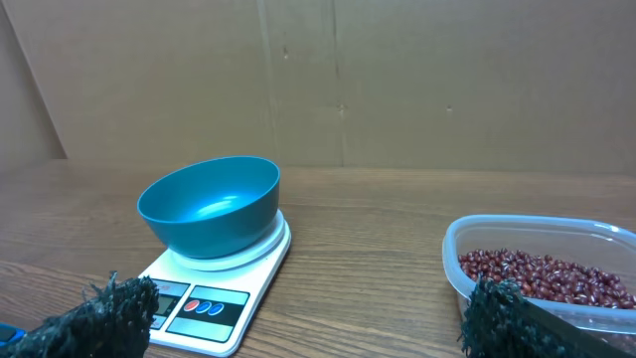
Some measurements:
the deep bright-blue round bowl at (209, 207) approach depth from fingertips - 32.3 centimeters
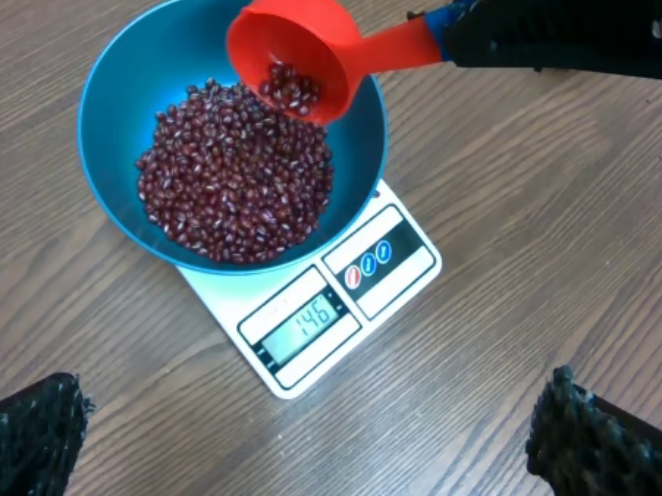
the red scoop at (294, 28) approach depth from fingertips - 14.9 centimeters
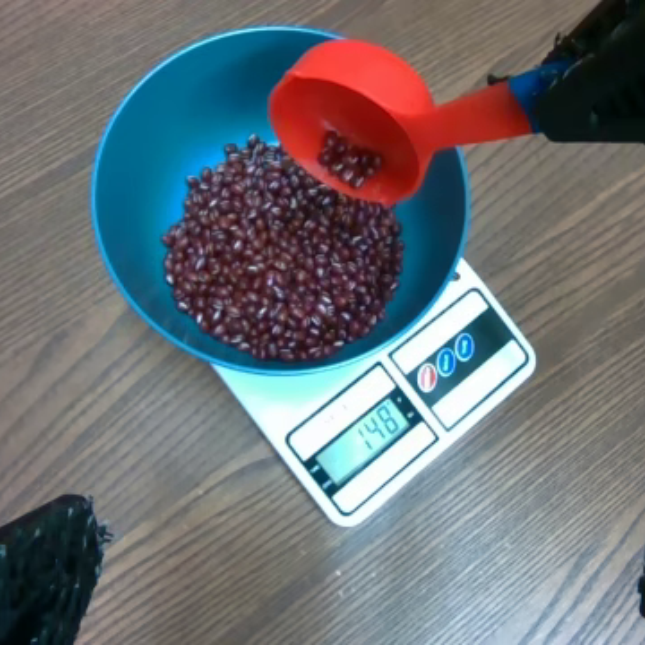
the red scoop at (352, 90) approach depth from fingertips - 14.8 centimeters
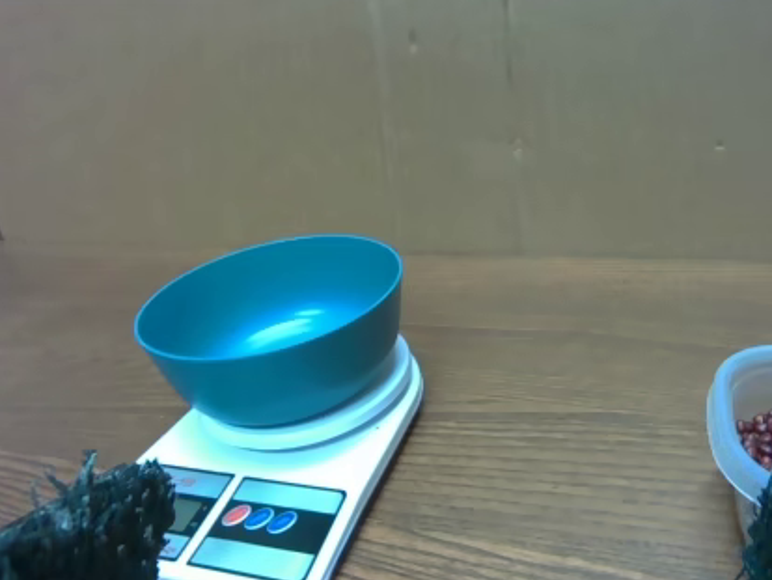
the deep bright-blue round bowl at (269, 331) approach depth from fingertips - 32.3 centimeters
